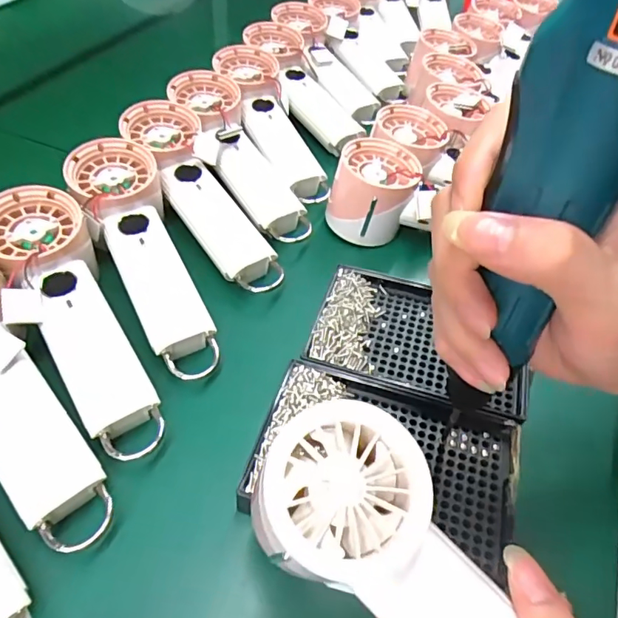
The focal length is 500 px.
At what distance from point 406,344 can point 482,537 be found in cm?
12.1

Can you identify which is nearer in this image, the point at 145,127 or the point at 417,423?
the point at 417,423

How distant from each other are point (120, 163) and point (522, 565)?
0.355 metres

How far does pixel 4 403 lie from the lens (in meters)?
0.268

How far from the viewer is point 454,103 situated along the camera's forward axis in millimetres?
460

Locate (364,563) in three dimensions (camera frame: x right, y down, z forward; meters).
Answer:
(0.019, 0.090, 0.178)

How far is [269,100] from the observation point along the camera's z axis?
1.563ft

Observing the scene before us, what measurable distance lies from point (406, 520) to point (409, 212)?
253 millimetres

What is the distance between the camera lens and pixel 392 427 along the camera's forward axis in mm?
199

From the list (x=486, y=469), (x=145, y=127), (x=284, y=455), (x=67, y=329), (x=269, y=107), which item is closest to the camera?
(x=284, y=455)

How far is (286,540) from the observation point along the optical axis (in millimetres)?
175

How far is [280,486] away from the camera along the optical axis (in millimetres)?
185

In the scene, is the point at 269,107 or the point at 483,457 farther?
the point at 269,107

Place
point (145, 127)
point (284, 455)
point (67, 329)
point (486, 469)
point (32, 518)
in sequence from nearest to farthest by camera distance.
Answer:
point (284, 455)
point (32, 518)
point (486, 469)
point (67, 329)
point (145, 127)

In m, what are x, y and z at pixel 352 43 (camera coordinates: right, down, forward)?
(0.051, -0.306, 0.582)

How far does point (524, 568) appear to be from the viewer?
0.197 meters

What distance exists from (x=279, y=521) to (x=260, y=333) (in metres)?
0.177

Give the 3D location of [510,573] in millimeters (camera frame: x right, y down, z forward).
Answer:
(78, 103, 196)

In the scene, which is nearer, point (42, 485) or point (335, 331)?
point (42, 485)

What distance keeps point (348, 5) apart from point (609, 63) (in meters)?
0.579

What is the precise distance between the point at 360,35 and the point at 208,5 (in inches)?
18.58

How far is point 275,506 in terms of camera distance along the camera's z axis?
18.1 centimetres

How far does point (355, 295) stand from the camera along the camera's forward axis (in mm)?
347
